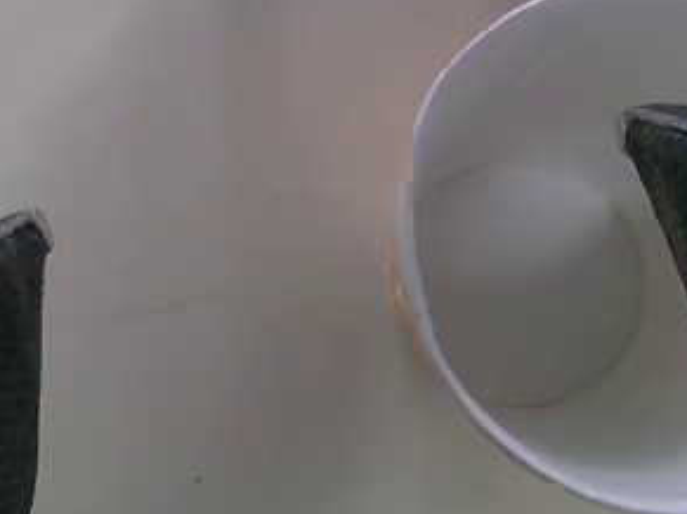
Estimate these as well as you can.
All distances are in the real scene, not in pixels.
the spot at pixel (310,281) to the spot at pixel (593,357) straight line: 6.1 cm
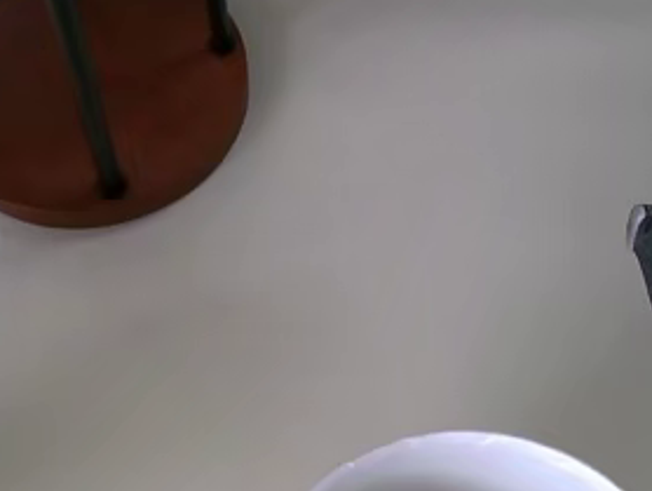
the spot at pixel (181,203) to the spot at pixel (207,27) straight line: 6.1 cm
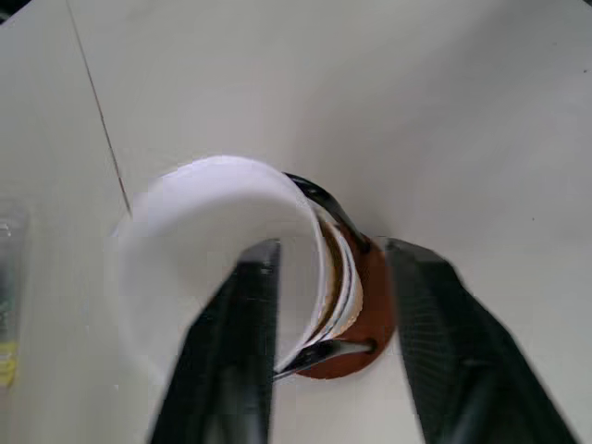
the spot at pixel (119,144) to the spot at pixel (532,371) straight line: 36.3 cm
